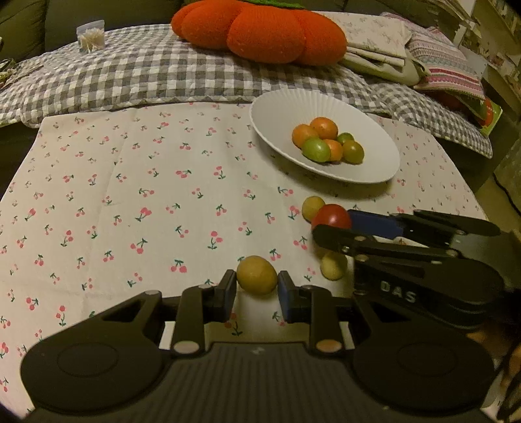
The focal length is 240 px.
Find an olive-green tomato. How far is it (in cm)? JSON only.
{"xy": [315, 149], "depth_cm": 26.5}
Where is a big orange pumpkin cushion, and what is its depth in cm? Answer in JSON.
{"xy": [264, 34], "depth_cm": 30.0}
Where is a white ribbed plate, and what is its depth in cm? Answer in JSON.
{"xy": [275, 112], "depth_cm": 32.1}
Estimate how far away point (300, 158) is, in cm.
26.4
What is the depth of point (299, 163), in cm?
23.8
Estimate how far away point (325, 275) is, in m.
0.207
